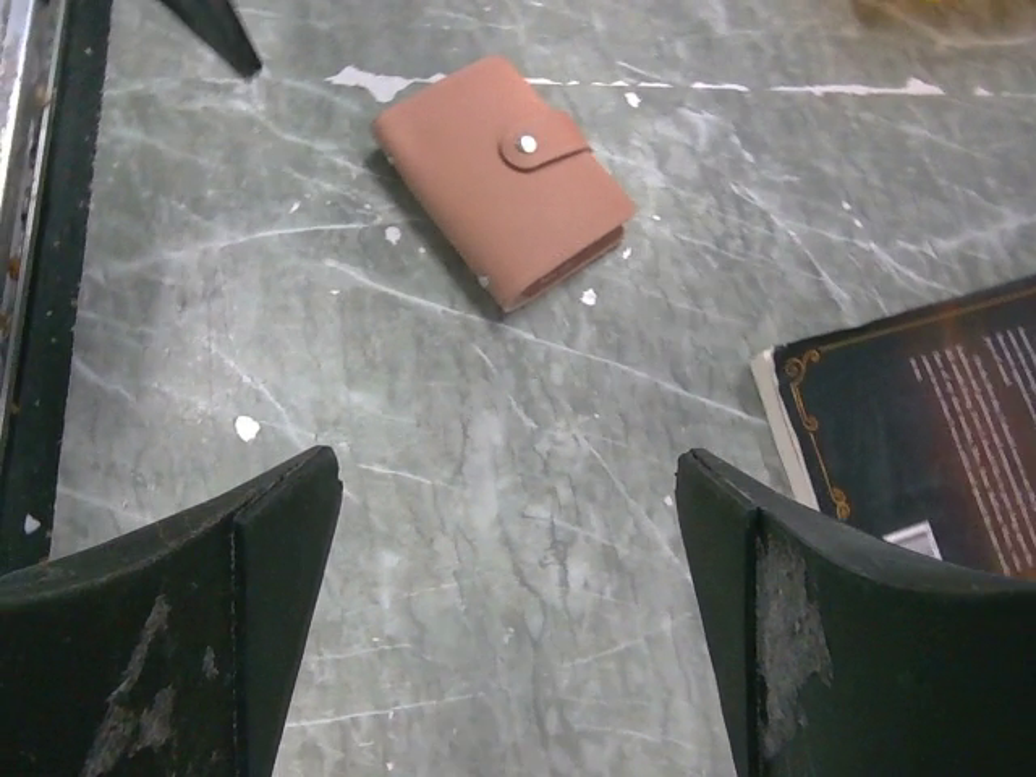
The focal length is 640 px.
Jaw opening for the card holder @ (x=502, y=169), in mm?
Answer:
80 mm.
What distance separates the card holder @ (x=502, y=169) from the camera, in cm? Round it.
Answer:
28 cm.
